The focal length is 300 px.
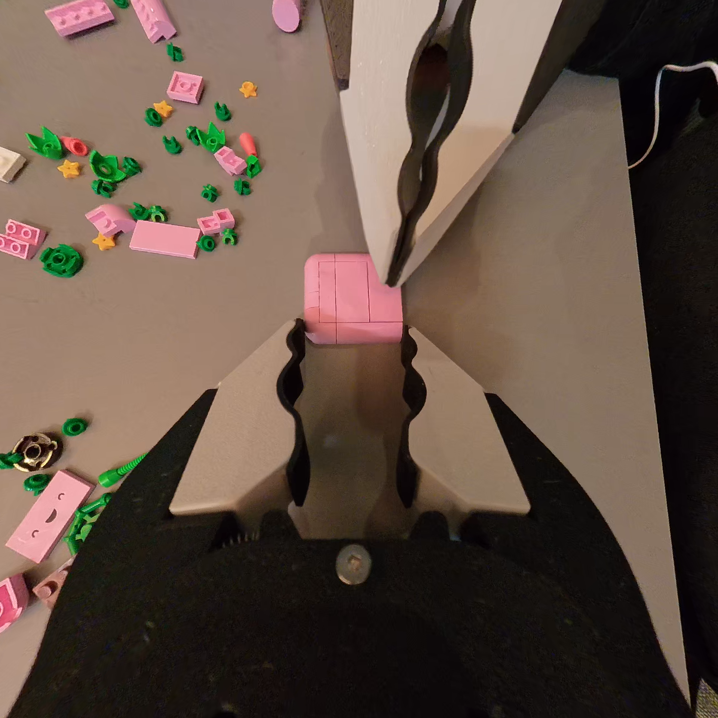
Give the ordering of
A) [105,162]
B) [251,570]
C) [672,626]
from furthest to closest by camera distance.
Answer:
[105,162]
[672,626]
[251,570]

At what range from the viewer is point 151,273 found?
15.3 centimetres

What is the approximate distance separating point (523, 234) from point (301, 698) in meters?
0.20

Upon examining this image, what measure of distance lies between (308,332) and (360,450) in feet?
0.20

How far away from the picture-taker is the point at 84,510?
0.12 meters

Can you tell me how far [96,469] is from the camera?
13.2cm

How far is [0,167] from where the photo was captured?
0.509ft

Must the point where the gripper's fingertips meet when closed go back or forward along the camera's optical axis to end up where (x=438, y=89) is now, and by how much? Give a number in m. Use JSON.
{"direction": "forward", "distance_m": 0.038}

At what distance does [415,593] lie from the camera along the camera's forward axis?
47 millimetres

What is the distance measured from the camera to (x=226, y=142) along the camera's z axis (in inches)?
6.77

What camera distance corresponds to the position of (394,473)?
0.462 feet

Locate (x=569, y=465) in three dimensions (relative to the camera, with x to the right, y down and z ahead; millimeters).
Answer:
(103, 52, 147)

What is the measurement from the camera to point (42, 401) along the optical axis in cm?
13.6

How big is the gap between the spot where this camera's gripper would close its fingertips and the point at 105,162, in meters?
0.16

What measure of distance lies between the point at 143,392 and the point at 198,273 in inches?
2.51

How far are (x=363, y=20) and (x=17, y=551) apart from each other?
224 mm

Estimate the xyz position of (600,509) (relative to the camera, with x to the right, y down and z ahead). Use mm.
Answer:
(115, 72, 144)

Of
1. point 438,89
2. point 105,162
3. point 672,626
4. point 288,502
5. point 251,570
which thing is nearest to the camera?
point 251,570

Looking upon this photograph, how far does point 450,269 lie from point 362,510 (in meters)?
0.13

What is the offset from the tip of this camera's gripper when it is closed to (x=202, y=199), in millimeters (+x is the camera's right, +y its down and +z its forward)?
(-85, -72, 11)

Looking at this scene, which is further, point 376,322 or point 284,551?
point 376,322

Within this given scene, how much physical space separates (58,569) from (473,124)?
0.727 ft

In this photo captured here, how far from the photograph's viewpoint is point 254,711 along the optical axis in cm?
3.7

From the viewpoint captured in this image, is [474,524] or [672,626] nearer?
[474,524]

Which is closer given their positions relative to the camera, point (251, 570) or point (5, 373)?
point (251, 570)

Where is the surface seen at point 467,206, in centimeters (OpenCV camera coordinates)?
(6.3, -8.8, 17.5)

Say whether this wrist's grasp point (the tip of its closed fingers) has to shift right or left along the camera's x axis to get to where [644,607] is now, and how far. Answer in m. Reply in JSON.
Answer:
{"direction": "right", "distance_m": 0.046}
